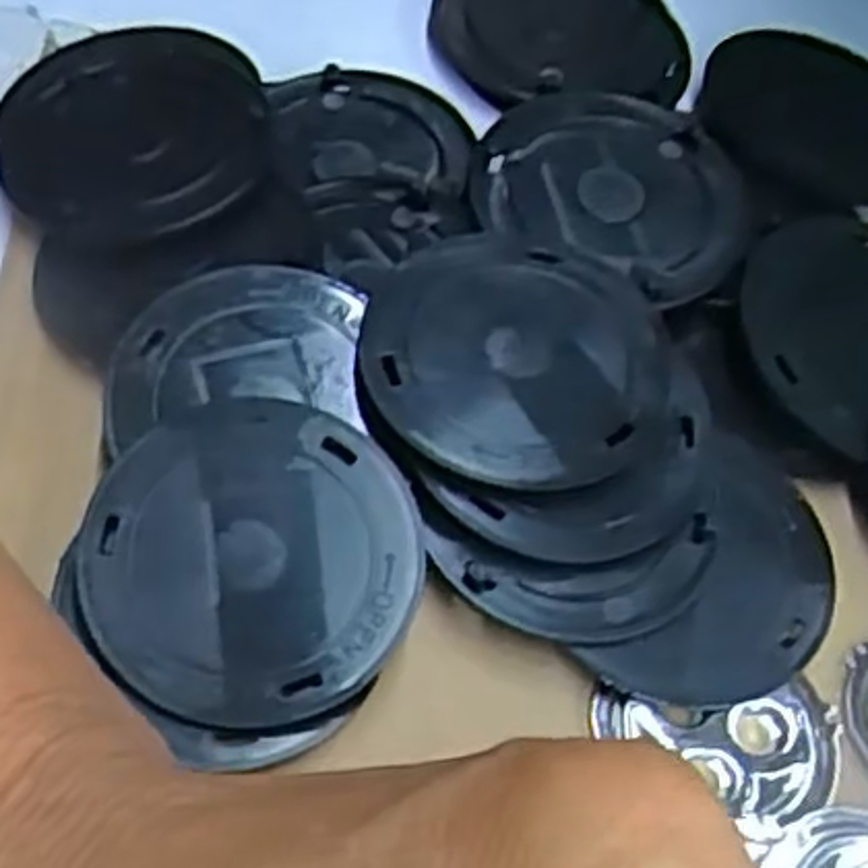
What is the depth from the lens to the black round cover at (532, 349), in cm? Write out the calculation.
Edges: (356, 363), (668, 363)
Real size across the line of sight: about 6.7 cm
Apparent size = 668 - 356 = 312 px
Focal length: about 1190 px
Distance from the camera = focal length * real size / apparent size = 1190 * 6.7 / 312 = 25.6 cm
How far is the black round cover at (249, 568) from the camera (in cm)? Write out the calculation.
Edges: (72, 568), (426, 568)
Real size across the line of sight: about 6.9 cm
Apparent size = 426 - 72 = 354 px
Distance from the camera = focal length * real size / apparent size = 1190 * 6.9 / 354 = 23.2 cm
